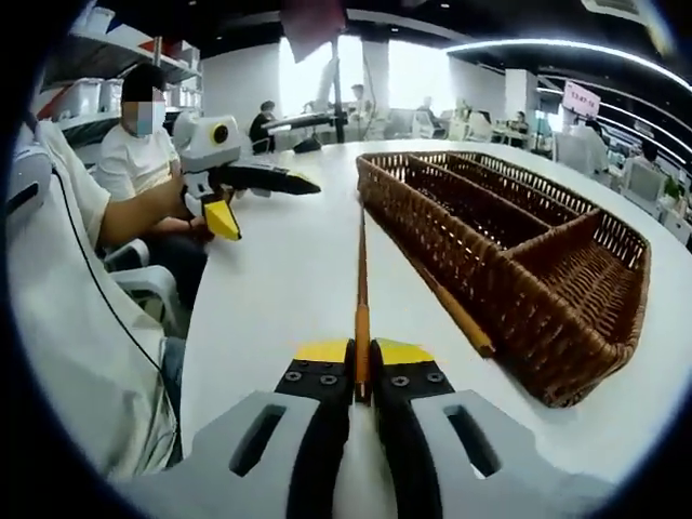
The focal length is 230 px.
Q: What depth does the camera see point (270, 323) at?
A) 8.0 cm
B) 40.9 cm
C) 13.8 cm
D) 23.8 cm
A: C) 13.8 cm
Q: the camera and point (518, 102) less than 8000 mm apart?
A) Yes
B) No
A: A) Yes
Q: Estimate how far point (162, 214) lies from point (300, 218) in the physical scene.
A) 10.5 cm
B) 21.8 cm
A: B) 21.8 cm
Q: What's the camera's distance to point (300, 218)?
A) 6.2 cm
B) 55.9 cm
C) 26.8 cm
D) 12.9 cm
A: C) 26.8 cm
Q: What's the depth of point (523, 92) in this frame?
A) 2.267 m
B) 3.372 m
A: B) 3.372 m
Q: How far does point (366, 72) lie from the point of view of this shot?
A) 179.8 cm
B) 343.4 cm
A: B) 343.4 cm
